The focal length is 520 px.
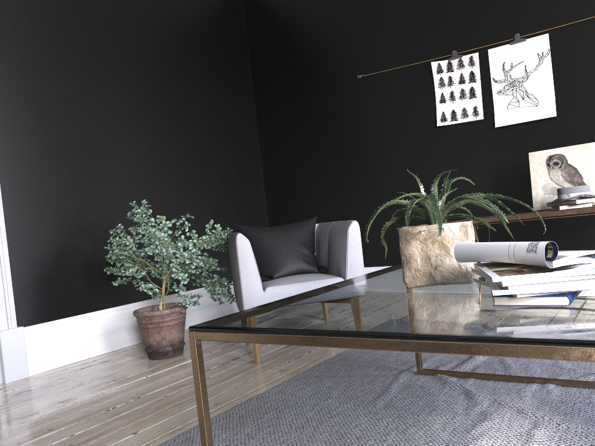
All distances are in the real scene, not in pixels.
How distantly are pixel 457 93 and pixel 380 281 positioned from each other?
3.05 meters

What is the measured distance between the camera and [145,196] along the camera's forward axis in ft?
14.4

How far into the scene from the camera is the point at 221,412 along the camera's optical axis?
7.65 feet

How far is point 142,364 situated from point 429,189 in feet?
9.24

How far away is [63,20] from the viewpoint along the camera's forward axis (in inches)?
154

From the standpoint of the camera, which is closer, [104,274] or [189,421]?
[189,421]

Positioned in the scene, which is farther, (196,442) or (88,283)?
(88,283)

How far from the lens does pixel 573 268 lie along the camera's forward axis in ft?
3.64

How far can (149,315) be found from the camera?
3.43m

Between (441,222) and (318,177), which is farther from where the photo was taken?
(318,177)

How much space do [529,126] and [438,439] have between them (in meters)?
3.10

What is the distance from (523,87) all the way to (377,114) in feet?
4.22

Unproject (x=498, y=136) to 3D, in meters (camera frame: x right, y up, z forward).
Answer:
(1.65, 0.80, 4.24)

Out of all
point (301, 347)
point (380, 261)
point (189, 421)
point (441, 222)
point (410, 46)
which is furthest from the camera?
point (380, 261)

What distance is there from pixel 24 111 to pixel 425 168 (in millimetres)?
3239

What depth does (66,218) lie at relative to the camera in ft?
12.5

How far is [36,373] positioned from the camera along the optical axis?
137 inches

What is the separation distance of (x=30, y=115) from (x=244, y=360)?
229cm

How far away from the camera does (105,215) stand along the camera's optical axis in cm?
406

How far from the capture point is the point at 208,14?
5.20 m

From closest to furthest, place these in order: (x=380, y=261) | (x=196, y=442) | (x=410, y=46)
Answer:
1. (x=196, y=442)
2. (x=410, y=46)
3. (x=380, y=261)

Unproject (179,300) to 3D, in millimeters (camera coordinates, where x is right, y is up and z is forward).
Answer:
(-1049, -597, 4570)

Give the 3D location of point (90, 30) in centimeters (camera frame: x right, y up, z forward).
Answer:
(-164, 161, 409)
